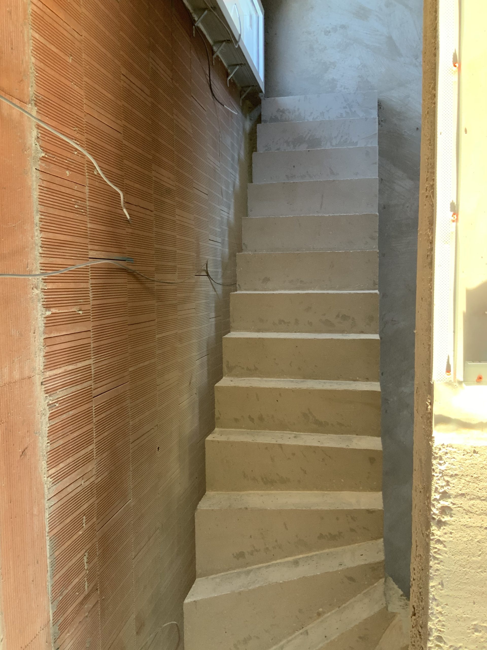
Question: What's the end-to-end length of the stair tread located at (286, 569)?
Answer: ~0.93 meters

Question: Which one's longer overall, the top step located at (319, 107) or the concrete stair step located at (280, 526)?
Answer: The concrete stair step

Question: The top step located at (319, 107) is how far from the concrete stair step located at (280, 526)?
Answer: ~2.74 meters

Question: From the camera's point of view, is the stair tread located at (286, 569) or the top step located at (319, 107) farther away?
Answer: The top step

